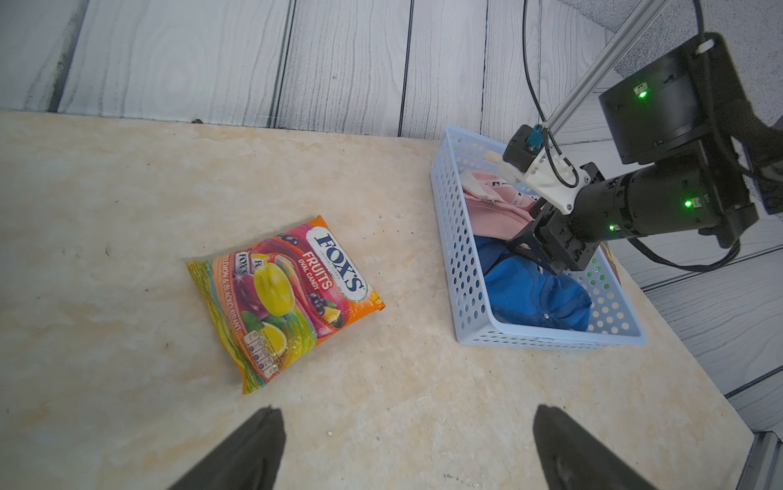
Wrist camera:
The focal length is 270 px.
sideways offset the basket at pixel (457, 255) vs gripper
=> Best guess: 0.07 m to the right.
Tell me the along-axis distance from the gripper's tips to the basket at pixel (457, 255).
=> About 0.26 m.
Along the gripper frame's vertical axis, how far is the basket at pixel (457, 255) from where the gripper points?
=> Go 0.07 m down.
